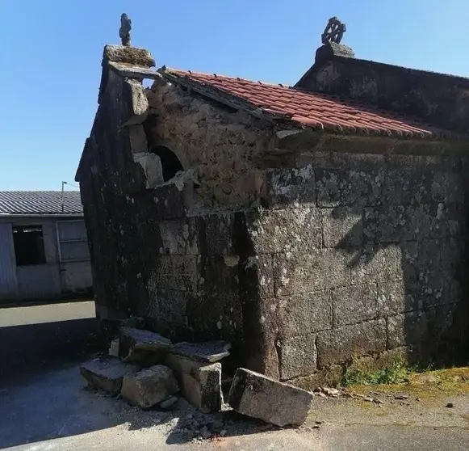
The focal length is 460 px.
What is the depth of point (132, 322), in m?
6.090
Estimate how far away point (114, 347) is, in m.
5.586
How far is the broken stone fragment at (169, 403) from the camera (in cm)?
424.2
